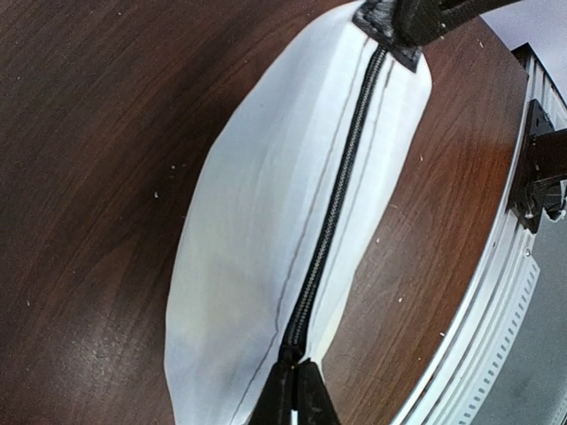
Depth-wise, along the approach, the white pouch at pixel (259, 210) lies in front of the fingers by 2.4 centimeters.
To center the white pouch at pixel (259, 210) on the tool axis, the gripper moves 1.2 centimeters to the left and 5.1 centimeters up.
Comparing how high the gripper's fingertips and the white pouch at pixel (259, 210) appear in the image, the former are lower.
